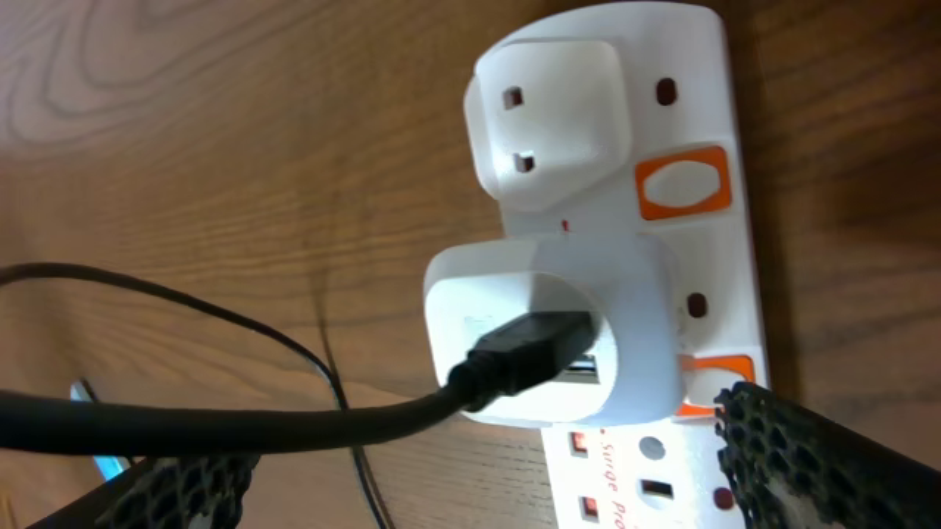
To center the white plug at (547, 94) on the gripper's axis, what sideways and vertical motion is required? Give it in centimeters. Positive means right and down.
[2, -6]
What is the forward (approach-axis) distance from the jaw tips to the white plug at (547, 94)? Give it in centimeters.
6
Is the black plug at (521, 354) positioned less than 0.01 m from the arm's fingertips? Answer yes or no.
no
